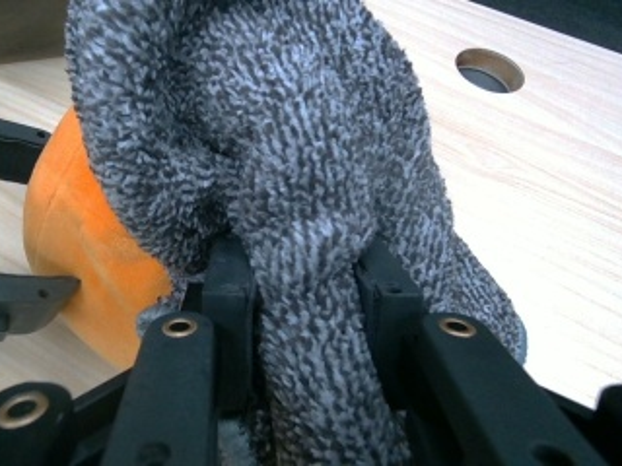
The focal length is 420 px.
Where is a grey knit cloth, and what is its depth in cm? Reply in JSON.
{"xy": [249, 99], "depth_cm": 7.8}
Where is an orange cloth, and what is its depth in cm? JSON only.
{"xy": [80, 245], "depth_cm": 11.7}
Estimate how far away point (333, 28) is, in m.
0.08
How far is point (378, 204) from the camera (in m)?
0.09
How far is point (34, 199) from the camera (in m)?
0.12
